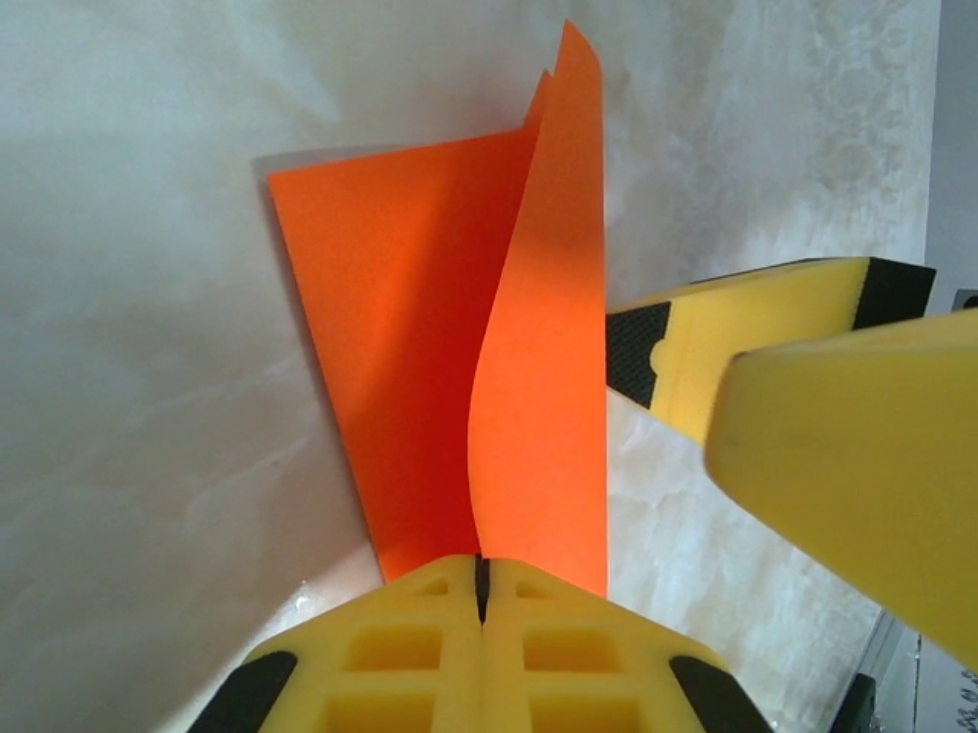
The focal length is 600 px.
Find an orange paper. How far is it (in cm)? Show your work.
Position in the image: (450, 260)
Opposite edges: (307, 314), (602, 308)
Span in pixels = √((602 − 307)² + (314 − 308)²) = 295 px
Actual span ≈ 5.1 cm
Depth = focal length × actual span ÷ span in pixels = 600 × 5.1 ÷ 295 = 10.4 cm
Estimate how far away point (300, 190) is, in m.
0.09
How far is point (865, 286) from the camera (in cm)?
12.9
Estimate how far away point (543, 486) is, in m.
0.11
